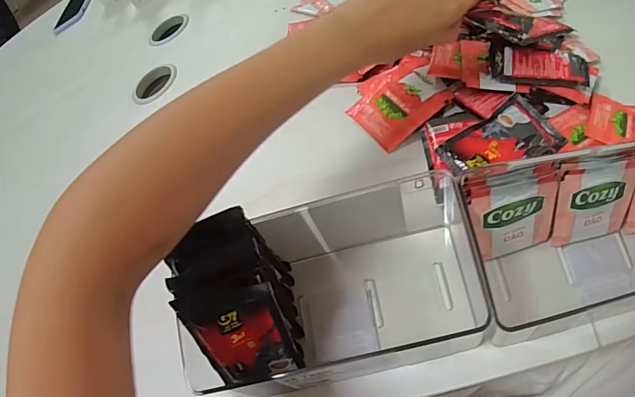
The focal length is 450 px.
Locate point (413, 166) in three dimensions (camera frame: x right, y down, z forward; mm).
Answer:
(83, -28, 387)

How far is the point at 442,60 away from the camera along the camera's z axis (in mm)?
414

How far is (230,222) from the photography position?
291 mm

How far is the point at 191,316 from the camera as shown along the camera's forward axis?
28.3cm

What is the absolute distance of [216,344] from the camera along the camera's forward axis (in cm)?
28.6

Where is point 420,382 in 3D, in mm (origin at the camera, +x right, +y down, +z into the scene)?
(72, 134, 303)

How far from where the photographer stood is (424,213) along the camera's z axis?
0.352 meters

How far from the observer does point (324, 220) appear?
1.204ft

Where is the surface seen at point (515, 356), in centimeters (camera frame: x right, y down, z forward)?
(14.1, 11.4, 28.9)

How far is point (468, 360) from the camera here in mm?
297

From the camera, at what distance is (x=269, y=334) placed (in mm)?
288

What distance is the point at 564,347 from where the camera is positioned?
0.924 feet
